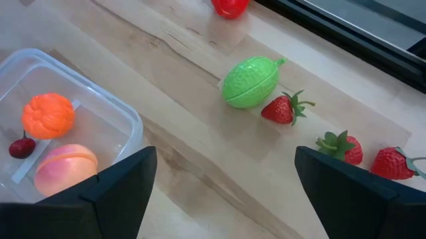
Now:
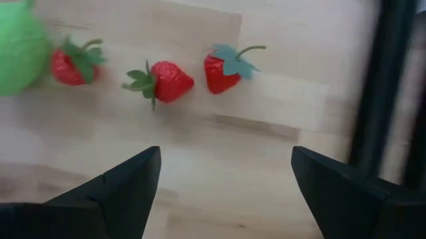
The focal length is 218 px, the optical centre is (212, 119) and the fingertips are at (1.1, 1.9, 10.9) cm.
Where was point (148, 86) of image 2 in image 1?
[335, 148]
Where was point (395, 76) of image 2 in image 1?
out of view
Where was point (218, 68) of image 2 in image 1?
[399, 160]
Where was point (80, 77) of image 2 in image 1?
[290, 118]
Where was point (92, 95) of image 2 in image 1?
[277, 133]
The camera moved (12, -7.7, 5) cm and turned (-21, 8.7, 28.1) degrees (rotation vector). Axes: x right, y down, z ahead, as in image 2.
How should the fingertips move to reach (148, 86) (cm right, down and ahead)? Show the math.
Match in image 1: (335, 148)
Lens distortion: small
Without the rotation = (335, 148) rotated by (21, -8.7, -28.1) degrees = (282, 17)
Disparity in x = 282 − 148 = 134 px
Pixels from centre = 282 − 212 = 70 px
Depth = (focal length × move right − pixels from centre × move ahead) ÷ disparity = (218 × 12 − 70 × 5) ÷ 134 = (2616 − 350) ÷ 134 = 2266 ÷ 134 = 16.9 cm
Right of the camera = (x − centre x) × depth ÷ focal length = (148 − 212) × 16.9 ÷ 218 = -5.0 cm
Down from the camera = (y − centre y) × depth ÷ focal length = (86 − 119) × 16.9 ÷ 218 = -2.6 cm
From the fingertips = (right, down, depth) − fingertips = (-5.0, -2.6, 16.9) − (1.1, 1.9, 10.9) = (-6.1, -4.5, 6.0) cm
Would closing now pinch that exact spot? no
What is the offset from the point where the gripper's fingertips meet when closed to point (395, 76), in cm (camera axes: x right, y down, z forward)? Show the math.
Match in image 1: out of view, so can't triangulate
Depth by eye ≈ 17.7 cm
Right of the camera ≈ 15.2 cm
Down from the camera ≈ -3.5 cm
From the fingertips = (right, down, depth) − fingertips = (15.2, -3.5, 17.7) − (1.1, 1.9, 10.9) = (14.1, -5.4, 6.8) cm
Would closing now pinch that exact spot? no
